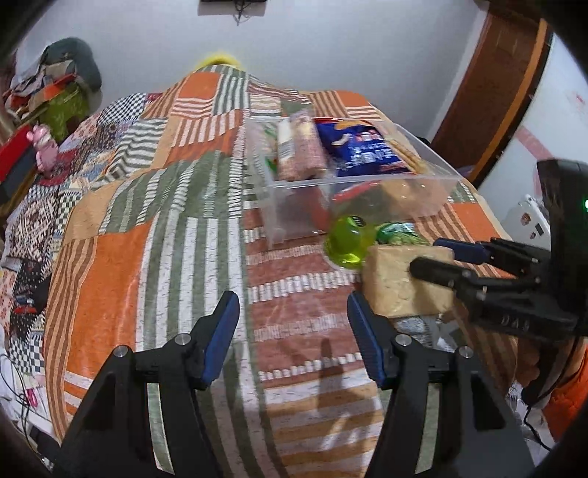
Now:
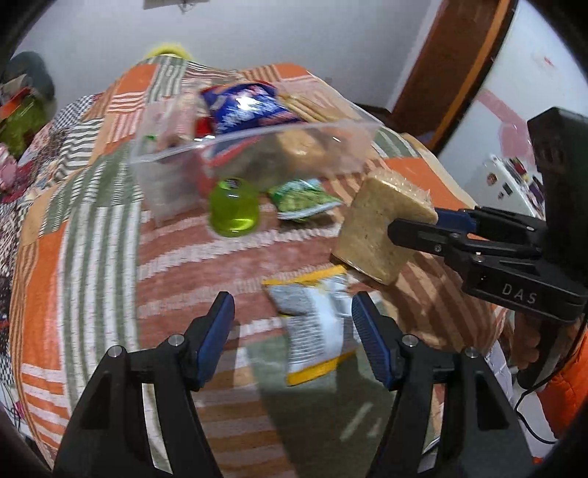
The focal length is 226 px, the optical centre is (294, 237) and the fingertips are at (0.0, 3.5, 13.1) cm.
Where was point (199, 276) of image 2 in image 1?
[324, 304]
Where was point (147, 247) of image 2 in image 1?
[257, 269]
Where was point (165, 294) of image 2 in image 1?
[287, 319]
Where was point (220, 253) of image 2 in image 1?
[341, 284]
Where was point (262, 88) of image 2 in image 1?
[377, 132]
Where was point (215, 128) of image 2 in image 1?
[338, 164]
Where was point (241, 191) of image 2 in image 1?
[362, 228]
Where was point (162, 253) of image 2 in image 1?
[280, 278]
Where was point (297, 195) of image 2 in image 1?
[403, 238]
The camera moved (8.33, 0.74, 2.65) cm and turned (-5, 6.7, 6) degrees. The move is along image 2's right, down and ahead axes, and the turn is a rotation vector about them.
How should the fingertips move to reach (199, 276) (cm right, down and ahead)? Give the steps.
Same point in image 1: (324, 304)
Lens distortion: too large to triangulate
Depth by eye: about 16.7 cm
Right of the camera: about -7.6 cm
Down from the camera: about 3.1 cm
From the fingertips = (right, down, depth) - fingertips = (-7.6, 3.1, 16.7) - (0.0, 3.5, 13.1) = (-7.6, -0.4, 3.6) cm
Between the fingers? no
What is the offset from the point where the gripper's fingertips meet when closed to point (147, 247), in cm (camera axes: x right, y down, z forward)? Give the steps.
Same point in image 1: (257, 269)
Lens distortion: too large to triangulate
Depth by eye: about 18.2 cm
Right of the camera: about -14.1 cm
Down from the camera: about 0.9 cm
From the fingertips = (right, down, depth) - fingertips = (-14.1, 0.9, 18.2) - (0.0, 3.5, 13.1) = (-14.1, -2.6, 5.1) cm
Between the fingers? no
